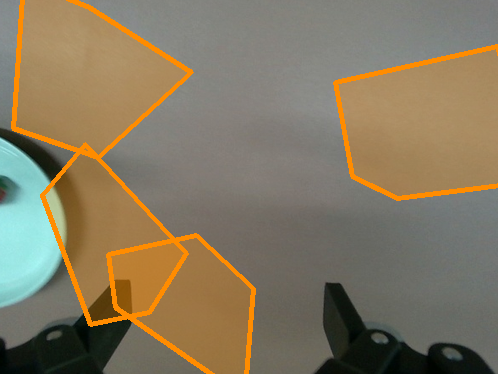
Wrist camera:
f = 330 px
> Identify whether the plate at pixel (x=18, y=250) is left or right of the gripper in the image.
Left.
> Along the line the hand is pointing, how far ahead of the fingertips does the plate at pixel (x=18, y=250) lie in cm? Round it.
Around 19 cm forward.
